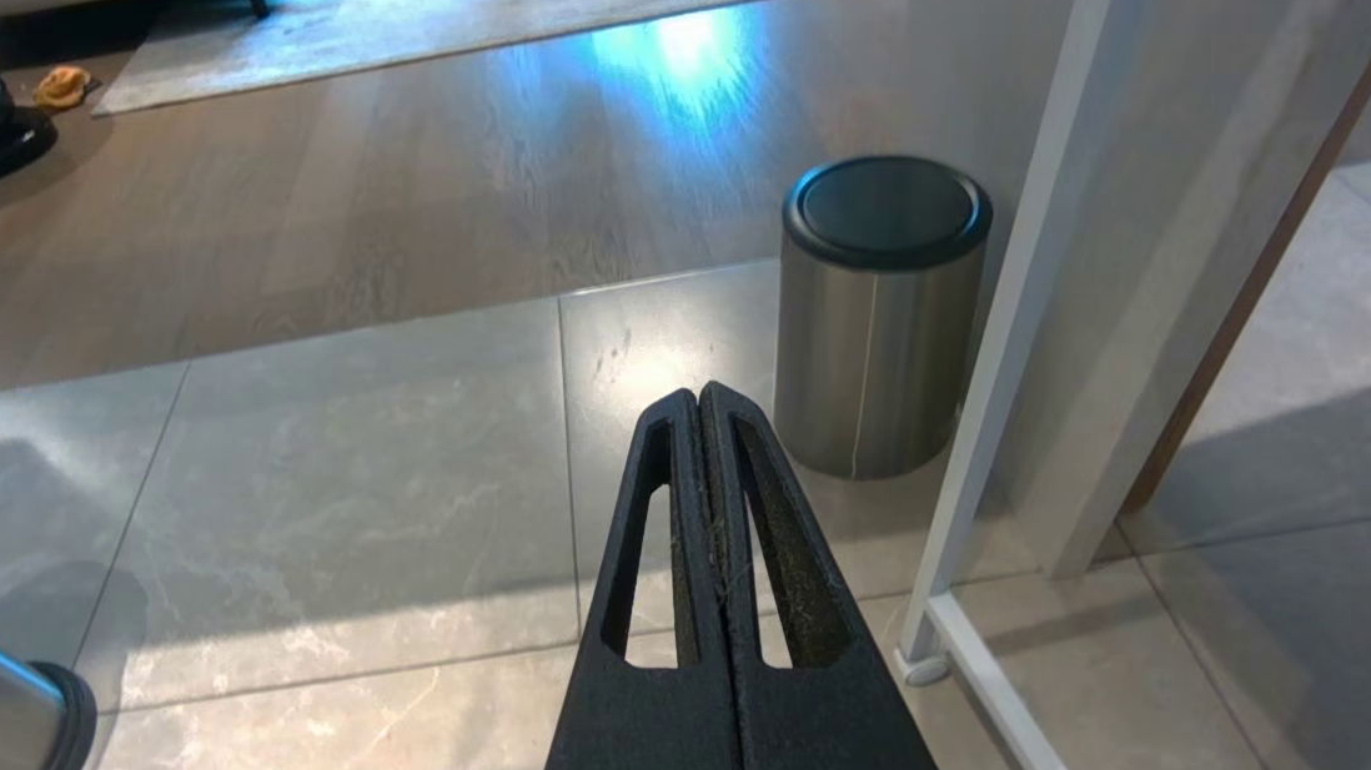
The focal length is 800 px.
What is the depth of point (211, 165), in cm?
163.3
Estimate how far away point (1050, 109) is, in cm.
37.0
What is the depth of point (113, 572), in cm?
98.9
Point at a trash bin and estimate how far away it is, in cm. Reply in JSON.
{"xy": [884, 214], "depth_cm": 79.6}
